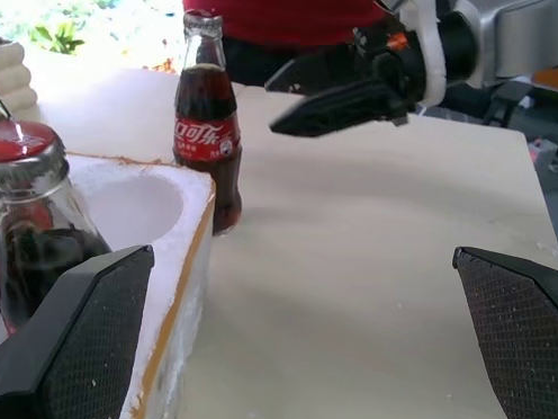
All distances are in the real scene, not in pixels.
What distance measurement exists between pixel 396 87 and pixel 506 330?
236 mm

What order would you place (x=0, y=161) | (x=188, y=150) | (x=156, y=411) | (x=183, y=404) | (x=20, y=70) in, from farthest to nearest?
(x=20, y=70)
(x=188, y=150)
(x=183, y=404)
(x=156, y=411)
(x=0, y=161)

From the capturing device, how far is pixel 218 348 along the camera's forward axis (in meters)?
0.289

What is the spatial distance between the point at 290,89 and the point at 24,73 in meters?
0.384

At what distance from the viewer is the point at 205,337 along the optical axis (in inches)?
11.64

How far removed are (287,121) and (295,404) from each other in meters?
0.187

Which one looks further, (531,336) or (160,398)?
(160,398)

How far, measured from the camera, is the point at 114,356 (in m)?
0.076

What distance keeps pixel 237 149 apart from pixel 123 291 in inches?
11.16

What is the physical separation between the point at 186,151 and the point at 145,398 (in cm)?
21.7

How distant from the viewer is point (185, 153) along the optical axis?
0.348 meters

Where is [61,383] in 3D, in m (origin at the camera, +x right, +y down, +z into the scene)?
(-0.030, 0.024, 0.058)

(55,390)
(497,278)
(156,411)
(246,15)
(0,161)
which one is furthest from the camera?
(246,15)

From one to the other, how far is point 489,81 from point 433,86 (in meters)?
0.049

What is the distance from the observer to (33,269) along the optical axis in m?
0.163

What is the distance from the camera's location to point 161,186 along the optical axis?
0.276 meters

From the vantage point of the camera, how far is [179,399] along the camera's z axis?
25.0cm

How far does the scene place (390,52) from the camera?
0.961 ft

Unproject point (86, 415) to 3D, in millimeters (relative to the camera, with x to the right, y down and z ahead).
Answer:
(-29, 31, 64)

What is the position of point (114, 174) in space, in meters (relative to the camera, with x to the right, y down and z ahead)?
(-0.107, -0.023, 0.285)

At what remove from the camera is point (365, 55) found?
31.5 cm

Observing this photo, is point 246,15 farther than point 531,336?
Yes

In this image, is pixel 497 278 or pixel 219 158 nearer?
pixel 497 278
